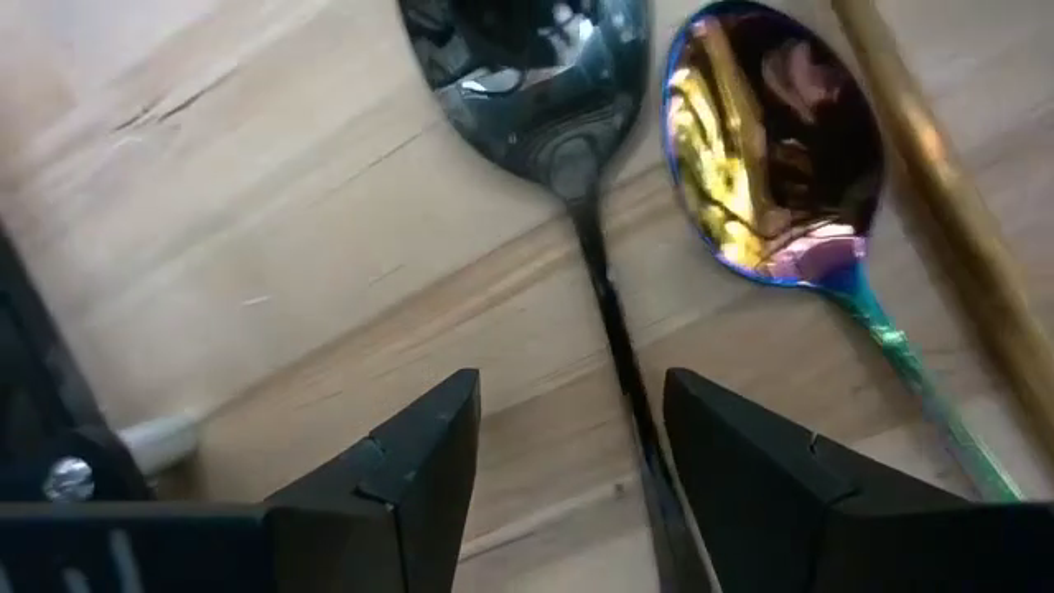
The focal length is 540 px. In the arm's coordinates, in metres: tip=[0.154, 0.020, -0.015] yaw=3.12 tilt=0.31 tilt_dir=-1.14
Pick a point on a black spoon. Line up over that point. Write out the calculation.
Black spoon: pixel (527, 66)
Going straight down, the gripper lands at: (580, 390)
Gap right in the picture ≈ -0.009 m
Gap up in the picture ≈ 0.064 m
Picture right, in the arm's axes = (cos(yaw), sin(yaw)) = (cos(3.12), sin(3.12)) = (-1.000, 0.022)
Picture up, in the arm's axes = (-sin(yaw), cos(yaw)) = (-0.022, -1.000)
Move = gap right · picture right + gap up · picture up = -0.009 · (-1.000, 0.022) + 0.064 · (-0.022, -1.000) = (0.008, -0.064) m
Goal = tip + move = (0.154, 0.020) + (0.008, -0.064) = (0.162, -0.044) m
Length of the move = √(0.008² + (-0.064)²) = 0.064 m
Lined up before moving (within 0.02 m)? 0.064 ≥ 0.02, so no
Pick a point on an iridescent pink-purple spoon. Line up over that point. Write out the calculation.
Iridescent pink-purple spoon: pixel (766, 149)
Going straight down, the gripper lands at: (580, 390)
Gap right in the picture ≈ 0.034 m
Gap up in the picture ≈ 0.047 m
Picture right, in the arm's axes = (cos(yaw), sin(yaw)) = (cos(3.12), sin(3.12)) = (-1.000, 0.022)
Picture up, in the arm's axes = (-sin(yaw), cos(yaw)) = (-0.022, -1.000)
Move = gap right · picture right + gap up · picture up = 0.034 · (-1.000, 0.022) + 0.047 · (-0.022, -1.000) = (-0.035, -0.046) m
Goal = tip + move = (0.154, 0.020) + (-0.035, -0.046) = (0.119, -0.026) m
Length of the move = √((-0.035)² + (-0.046)²) = 0.058 m
Lined up before moving (within 0.02 m)? 0.058 ≥ 0.02, so no
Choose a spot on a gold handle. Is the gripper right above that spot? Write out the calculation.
Gold handle: pixel (939, 182)
Going straight down, the gripper lands at: (580, 390)
Gap right in the picture ≈ 0.067 m
Gap up in the picture ≈ 0.041 m
Picture right, in the arm's axes = (cos(yaw), sin(yaw)) = (cos(3.12), sin(3.12)) = (-1.000, 0.022)
Picture up, in the arm's axes = (-sin(yaw), cos(yaw)) = (-0.022, -1.000)
Move = gap right · picture right + gap up · picture up = 0.067 · (-1.000, 0.022) + 0.041 · (-0.022, -1.000) = (-0.068, -0.040) m
Goal = tip + move = (0.154, 0.020) + (-0.068, -0.040) = (0.086, -0.020) m
Length of the move = √((-0.068)² + (-0.040)²) = 0.079 m
Lined up (within 0.02 m)? 0.079 ≥ 0.02, so no
